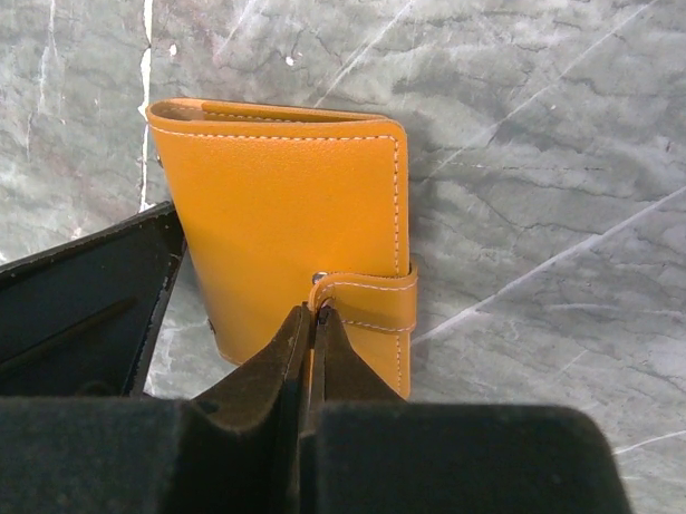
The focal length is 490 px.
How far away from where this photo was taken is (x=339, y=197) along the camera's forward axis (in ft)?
0.43

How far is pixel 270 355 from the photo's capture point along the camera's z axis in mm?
101

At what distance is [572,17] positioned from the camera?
0.10 metres

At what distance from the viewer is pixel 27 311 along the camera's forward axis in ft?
0.42

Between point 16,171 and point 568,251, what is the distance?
0.672 ft

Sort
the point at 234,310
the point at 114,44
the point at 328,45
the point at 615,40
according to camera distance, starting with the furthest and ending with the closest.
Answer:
1. the point at 234,310
2. the point at 114,44
3. the point at 328,45
4. the point at 615,40

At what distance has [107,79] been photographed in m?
0.15

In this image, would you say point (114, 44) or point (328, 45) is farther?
point (114, 44)

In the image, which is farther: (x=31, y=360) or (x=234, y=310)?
(x=234, y=310)

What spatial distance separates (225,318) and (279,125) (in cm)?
8.2

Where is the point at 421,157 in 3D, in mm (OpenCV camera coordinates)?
(21, -27, 131)

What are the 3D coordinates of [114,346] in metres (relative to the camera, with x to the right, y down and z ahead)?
(-0.069, 0.027, 0.145)

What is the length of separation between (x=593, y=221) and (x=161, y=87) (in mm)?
128

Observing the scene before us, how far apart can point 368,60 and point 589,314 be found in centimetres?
9.5

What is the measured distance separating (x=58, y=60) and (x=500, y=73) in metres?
0.14

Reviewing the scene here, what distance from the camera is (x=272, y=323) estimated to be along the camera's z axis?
0.17 m

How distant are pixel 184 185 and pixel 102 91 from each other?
0.05 meters

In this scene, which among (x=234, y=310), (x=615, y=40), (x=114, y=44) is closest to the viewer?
(x=615, y=40)

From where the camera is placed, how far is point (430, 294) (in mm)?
157

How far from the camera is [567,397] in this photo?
0.534 feet

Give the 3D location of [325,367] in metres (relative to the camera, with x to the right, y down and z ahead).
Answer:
(-0.004, 0.021, 0.094)

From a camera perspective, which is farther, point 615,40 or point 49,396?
point 49,396

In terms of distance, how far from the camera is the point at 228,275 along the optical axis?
0.528 feet
